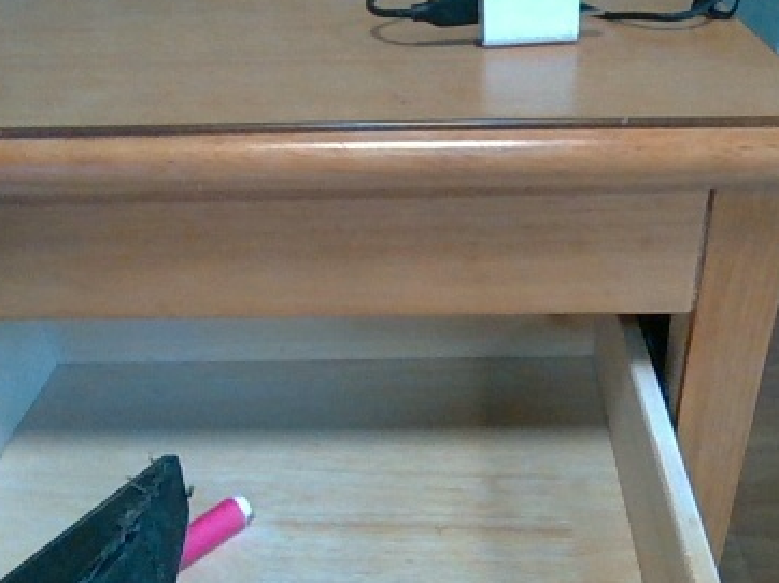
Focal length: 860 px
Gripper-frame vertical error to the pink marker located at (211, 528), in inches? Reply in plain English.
The up/down offset of the pink marker located at (211, 528) from the tool axis, in the gripper frame, is 9.1 in down.
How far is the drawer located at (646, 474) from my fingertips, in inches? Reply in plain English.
Right now, the drawer located at (646, 474) is 11.2 in from the gripper tips.
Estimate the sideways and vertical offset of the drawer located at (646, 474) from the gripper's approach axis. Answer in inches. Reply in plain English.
To line the gripper up with the drawer located at (646, 474) in its own frame, it should move 2.9 in right and 7.2 in down.
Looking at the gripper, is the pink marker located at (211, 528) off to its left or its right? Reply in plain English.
To grasp the pink marker located at (211, 528), the jaws have to slide left.
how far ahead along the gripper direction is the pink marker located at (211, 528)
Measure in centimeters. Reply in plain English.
In the gripper's forward direction, the gap from the tips to the pink marker located at (211, 528) measures 21.8 cm.
